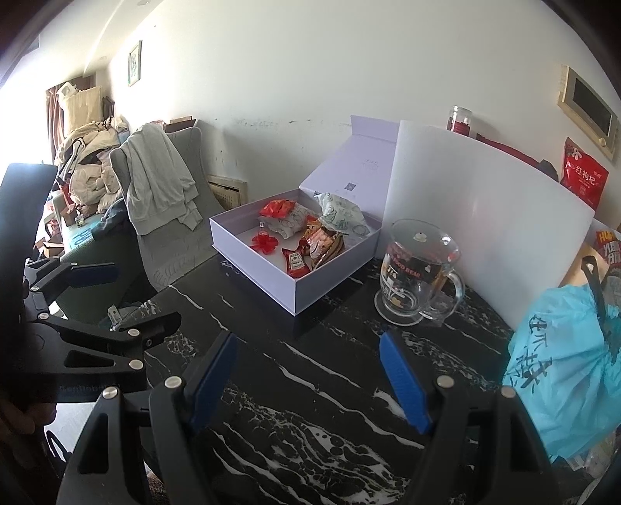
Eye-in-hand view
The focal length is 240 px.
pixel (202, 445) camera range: 16.9 centimetres
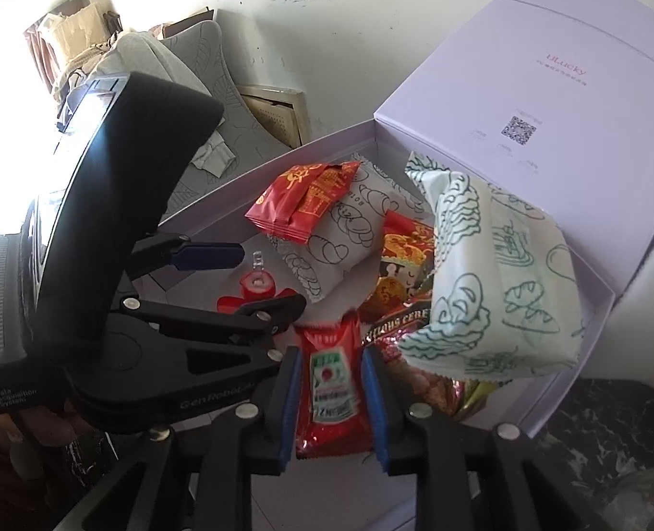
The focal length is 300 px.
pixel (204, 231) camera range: 20.5 centimetres
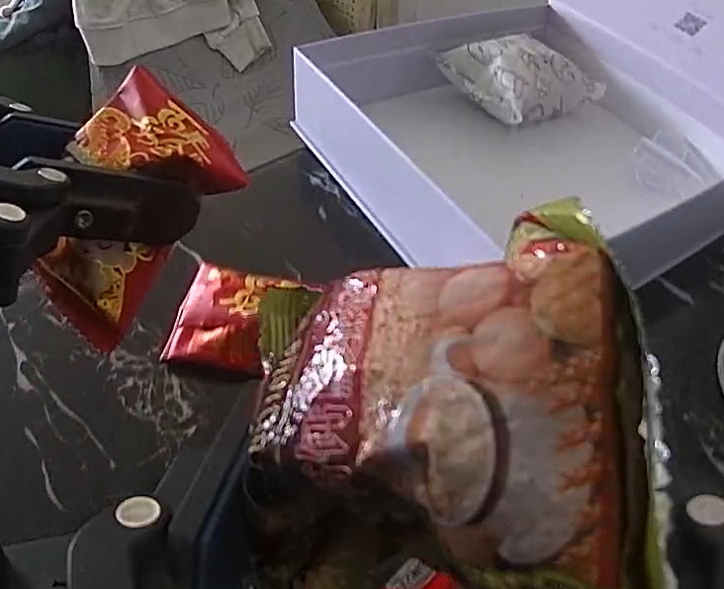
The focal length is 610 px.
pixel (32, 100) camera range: 83.1 centimetres
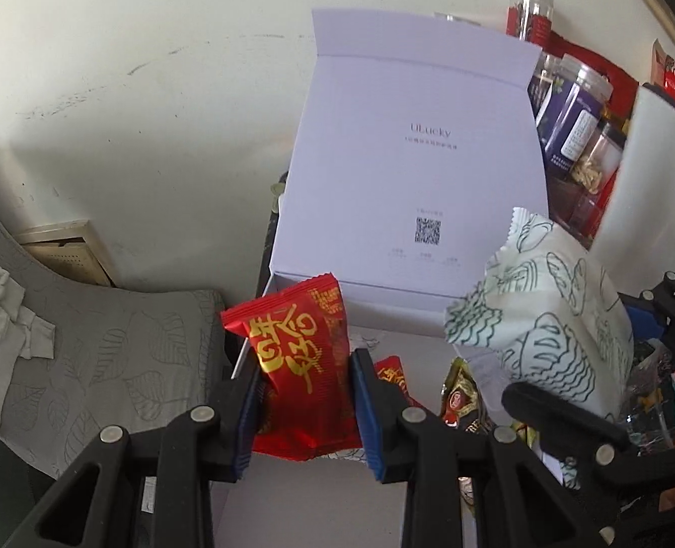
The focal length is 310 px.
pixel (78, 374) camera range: 44.0 centimetres
